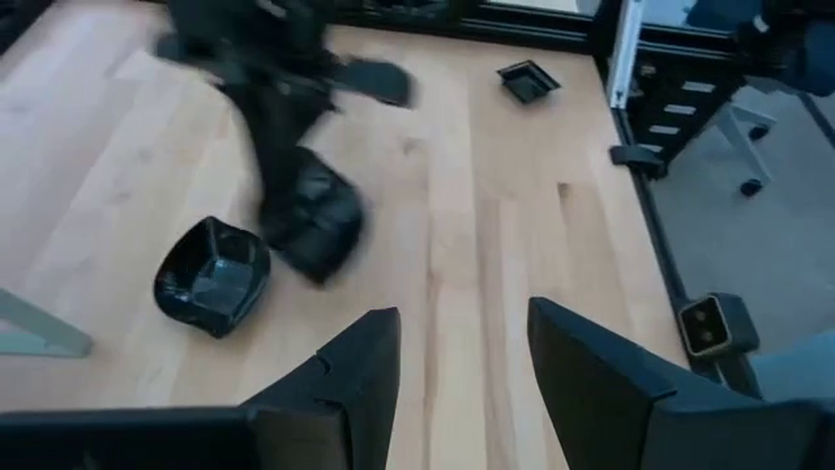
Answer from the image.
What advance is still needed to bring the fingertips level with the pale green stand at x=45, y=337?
approx. 14.1 centimeters
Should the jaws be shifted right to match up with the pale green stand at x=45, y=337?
no
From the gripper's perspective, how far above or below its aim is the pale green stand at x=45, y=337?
down 10.0 centimeters
